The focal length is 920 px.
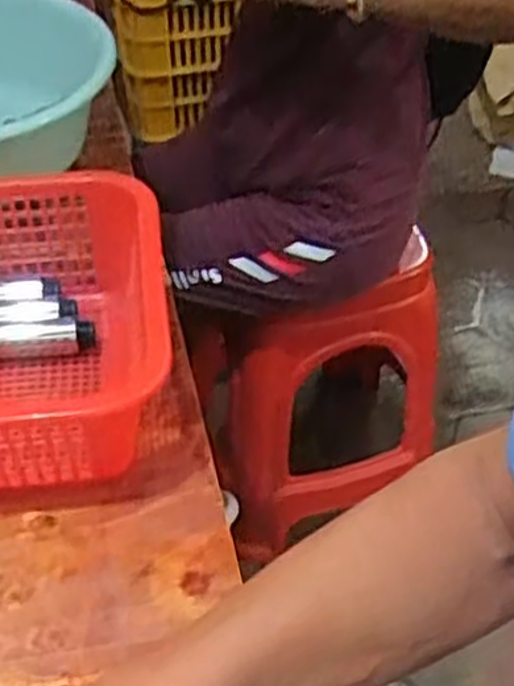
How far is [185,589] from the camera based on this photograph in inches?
19.81

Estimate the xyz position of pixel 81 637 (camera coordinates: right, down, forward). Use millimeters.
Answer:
(-95, 159, 480)

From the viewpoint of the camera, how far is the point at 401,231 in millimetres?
1069

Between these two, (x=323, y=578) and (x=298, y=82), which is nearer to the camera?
(x=323, y=578)

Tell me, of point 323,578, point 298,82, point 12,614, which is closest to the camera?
point 323,578

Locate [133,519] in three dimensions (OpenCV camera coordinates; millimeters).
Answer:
(-74, 107, 544)

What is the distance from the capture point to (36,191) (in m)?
0.67

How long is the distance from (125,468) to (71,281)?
7.40 inches

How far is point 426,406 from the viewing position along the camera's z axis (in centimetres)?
128.0

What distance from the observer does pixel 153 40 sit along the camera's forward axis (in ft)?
4.00

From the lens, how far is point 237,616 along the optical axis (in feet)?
1.29

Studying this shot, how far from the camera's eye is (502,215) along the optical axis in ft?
6.54

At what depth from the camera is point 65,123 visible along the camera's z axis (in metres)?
0.76

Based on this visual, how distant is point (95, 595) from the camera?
1.641 feet

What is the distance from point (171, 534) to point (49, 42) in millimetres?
580

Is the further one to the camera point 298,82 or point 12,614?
point 298,82

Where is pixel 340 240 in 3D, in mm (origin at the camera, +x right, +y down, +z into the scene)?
(89, -105, 992)

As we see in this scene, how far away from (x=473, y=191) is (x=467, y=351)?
0.47 metres

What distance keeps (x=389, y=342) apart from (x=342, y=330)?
0.295 ft

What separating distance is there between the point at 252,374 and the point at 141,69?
42.7cm

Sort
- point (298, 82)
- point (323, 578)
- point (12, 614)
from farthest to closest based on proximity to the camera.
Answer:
point (298, 82)
point (12, 614)
point (323, 578)

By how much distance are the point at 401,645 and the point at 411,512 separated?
6.3 cm
